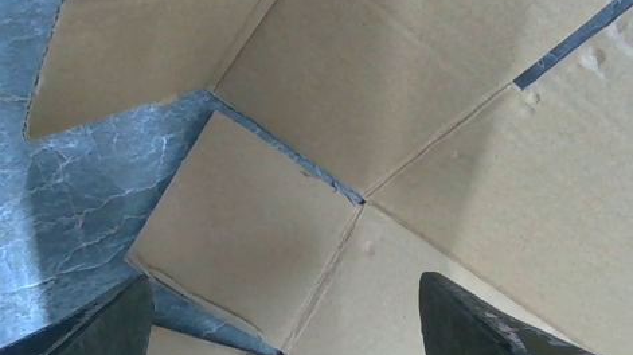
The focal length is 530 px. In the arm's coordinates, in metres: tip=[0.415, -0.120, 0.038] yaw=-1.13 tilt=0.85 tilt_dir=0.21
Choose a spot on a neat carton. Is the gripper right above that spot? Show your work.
Neat carton: at (368, 24)
Spot straight below the gripper: (262, 273)
Error right in the picture ~ 0.032 m
Error up in the picture ~ 0.078 m
Picture right, in the arm's axes = (cos(yaw), sin(yaw)) = (cos(-1.13), sin(-1.13)) = (0.427, -0.904)
Picture up, in the arm's axes = (-sin(yaw), cos(yaw)) = (0.904, 0.427)
Move = error right * picture right + error up * picture up = 0.032 * (0.427, -0.904) + 0.078 * (0.904, 0.427) = (0.084, 0.004) m
Target = tip + move = (0.415, -0.120) + (0.084, 0.004) = (0.499, -0.116) m
Length of the move = sqrt(0.084**2 + 0.004**2) = 0.084 m
Lined up (within 0.02 m)? 0.084 >= 0.02, so no
